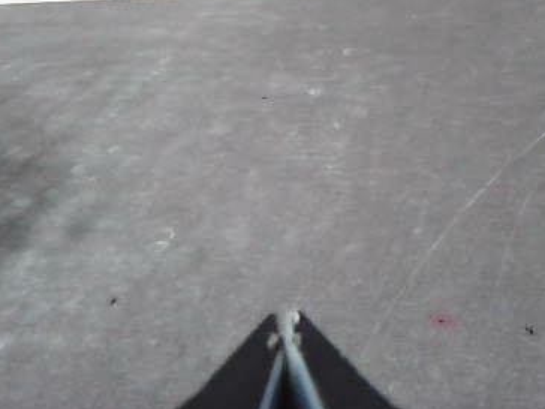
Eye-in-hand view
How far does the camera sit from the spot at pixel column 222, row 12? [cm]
71.6
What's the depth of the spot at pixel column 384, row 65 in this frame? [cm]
54.8
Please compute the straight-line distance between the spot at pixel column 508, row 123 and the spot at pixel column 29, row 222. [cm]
30.9
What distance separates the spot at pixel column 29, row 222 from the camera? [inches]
16.1
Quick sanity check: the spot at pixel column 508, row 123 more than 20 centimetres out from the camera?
yes
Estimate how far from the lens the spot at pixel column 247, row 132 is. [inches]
18.7
